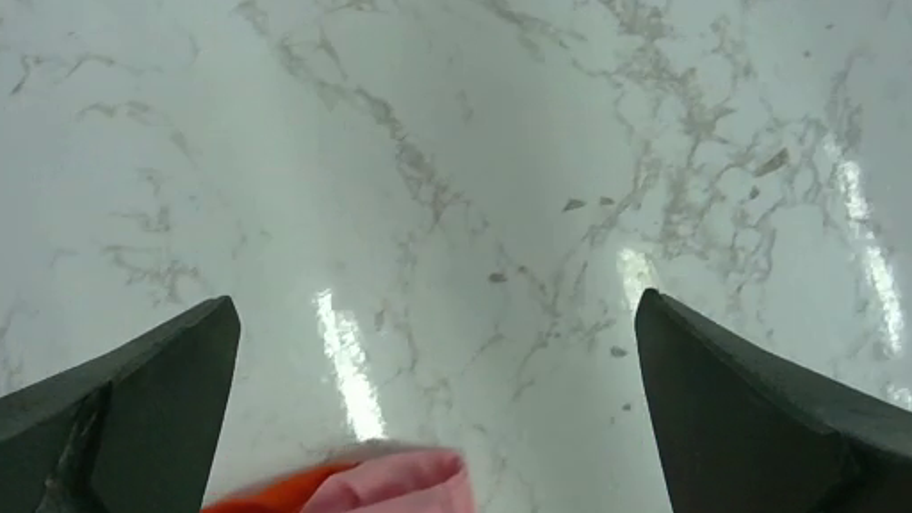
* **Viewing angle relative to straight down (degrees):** 5°
